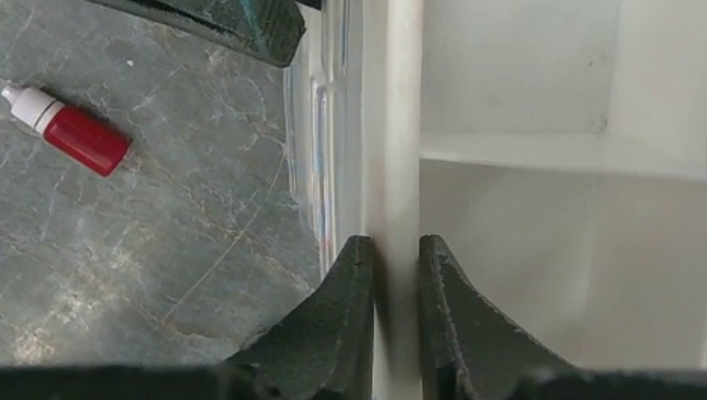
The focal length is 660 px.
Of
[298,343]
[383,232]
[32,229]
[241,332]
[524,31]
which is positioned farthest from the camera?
[241,332]

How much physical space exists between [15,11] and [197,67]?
84 millimetres

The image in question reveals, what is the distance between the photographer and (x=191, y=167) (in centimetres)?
34.5

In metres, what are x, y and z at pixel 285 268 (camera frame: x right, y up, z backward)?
(-0.037, -0.038, -0.368)

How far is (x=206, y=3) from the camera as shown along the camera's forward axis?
15.5 cm

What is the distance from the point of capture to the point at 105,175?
1.062ft

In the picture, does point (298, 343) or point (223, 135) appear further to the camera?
point (223, 135)

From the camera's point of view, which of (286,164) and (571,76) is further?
(286,164)

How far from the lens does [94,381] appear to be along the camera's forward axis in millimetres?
35

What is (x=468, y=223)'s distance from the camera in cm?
23.4

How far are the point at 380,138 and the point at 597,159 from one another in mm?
125

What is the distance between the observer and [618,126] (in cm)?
24.1

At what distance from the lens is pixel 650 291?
0.727 feet

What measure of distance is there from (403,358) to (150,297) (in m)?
0.303

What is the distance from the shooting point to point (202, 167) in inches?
13.61

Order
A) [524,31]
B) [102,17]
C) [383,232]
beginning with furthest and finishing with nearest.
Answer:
1. [102,17]
2. [524,31]
3. [383,232]

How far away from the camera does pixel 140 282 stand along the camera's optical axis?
35.7 cm

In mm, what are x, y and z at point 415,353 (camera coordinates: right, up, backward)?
(8, -19, -82)

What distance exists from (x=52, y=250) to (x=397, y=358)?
1.000ft

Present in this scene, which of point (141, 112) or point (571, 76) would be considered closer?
point (571, 76)

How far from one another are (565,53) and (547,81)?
0.012m

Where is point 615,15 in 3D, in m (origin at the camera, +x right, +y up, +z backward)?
(0.098, 0.069, -0.234)

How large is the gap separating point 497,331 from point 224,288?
0.291 metres
